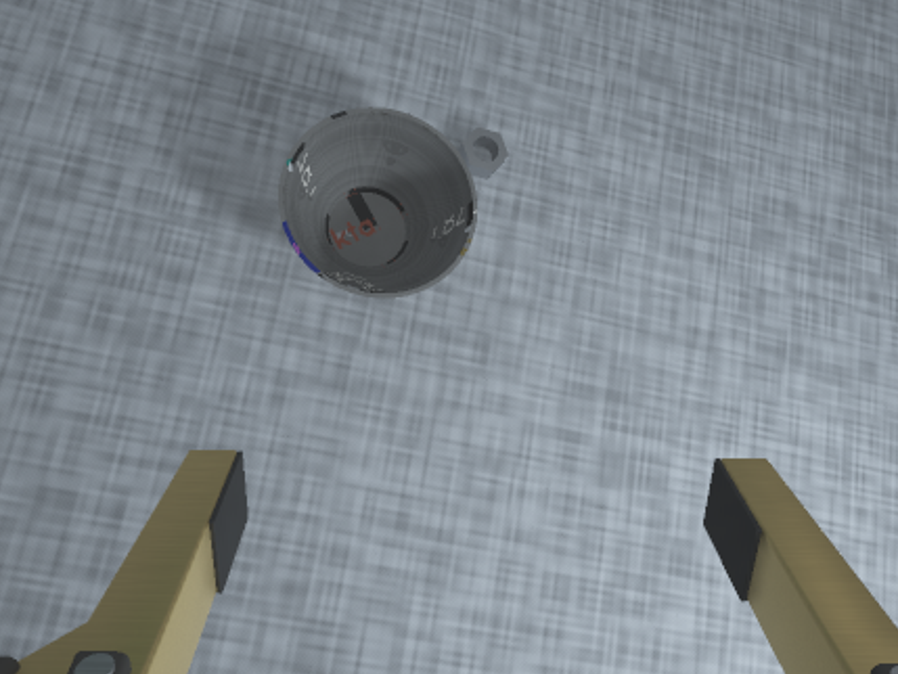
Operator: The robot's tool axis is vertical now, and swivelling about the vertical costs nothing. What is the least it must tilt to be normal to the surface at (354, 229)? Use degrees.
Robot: 0
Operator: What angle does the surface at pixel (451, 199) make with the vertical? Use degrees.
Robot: 29
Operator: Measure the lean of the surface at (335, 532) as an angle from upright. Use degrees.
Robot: 90
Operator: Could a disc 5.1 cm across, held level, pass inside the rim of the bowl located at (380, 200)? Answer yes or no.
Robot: yes
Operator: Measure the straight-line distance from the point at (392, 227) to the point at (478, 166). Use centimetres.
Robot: 6.4
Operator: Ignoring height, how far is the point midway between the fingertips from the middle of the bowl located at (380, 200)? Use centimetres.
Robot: 14.8
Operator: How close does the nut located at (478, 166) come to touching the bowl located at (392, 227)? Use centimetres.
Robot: 3.5
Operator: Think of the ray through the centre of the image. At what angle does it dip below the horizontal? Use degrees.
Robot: 72
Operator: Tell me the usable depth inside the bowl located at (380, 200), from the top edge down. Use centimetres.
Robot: 4.8
